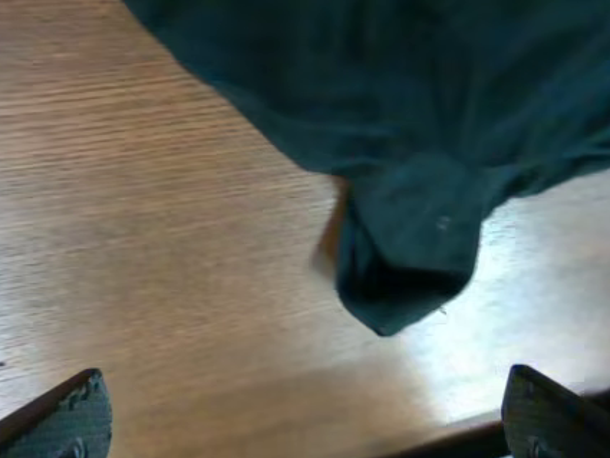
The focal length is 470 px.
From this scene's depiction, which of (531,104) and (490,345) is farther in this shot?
(490,345)

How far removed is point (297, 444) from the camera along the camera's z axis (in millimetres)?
268

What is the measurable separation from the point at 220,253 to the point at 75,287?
0.055 metres

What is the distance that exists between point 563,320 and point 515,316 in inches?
1.52

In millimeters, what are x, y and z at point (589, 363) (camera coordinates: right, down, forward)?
(190, 90, 306)

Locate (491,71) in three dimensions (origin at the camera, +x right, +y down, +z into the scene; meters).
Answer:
(0.069, -0.058, 0.171)

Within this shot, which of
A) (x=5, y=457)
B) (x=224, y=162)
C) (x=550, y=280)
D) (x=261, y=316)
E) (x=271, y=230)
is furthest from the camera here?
(x=550, y=280)

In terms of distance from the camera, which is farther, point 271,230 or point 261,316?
point 261,316

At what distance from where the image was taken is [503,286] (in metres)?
0.239

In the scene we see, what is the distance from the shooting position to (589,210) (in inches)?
8.86

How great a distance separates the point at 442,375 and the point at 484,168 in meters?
0.134

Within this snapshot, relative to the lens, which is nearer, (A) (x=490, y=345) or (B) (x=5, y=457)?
(B) (x=5, y=457)

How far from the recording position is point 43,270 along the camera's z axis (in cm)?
16.7

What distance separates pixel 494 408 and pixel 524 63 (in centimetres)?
22.8

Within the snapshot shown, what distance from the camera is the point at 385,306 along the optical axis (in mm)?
214

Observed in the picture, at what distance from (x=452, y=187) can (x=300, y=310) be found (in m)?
0.085

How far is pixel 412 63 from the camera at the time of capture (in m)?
0.162

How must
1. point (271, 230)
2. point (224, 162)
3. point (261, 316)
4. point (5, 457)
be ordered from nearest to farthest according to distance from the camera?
point (5, 457) → point (224, 162) → point (271, 230) → point (261, 316)

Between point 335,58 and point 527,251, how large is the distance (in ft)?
0.471

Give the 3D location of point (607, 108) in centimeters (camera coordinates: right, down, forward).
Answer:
(12.8, -5.1, 19.4)

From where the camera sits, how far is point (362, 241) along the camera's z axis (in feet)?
0.643

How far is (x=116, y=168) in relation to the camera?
0.507 ft

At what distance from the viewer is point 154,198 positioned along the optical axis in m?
0.164
